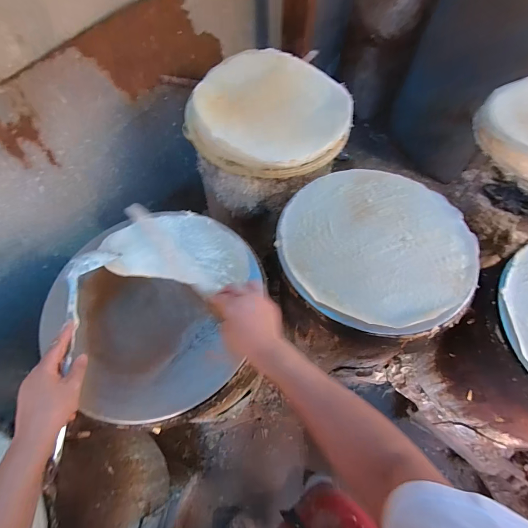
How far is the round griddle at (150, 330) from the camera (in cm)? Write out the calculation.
Endpoints: (55, 279), (263, 279)
True span ≈ 35.5 cm
Apparent span = 263 - 55 = 208 px
Focal length ≈ 320 px
Depth = focal length × true span / apparent span = 320 × 35.5 / 208 = 54.6 cm
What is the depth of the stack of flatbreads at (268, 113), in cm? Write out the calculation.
Endpoints: (184, 113), (353, 113)
True span ≈ 41.0 cm
Apparent span = 353 - 184 = 169 px
Depth = focal length × true span / apparent span = 320 × 41.0 / 169 = 77.6 cm
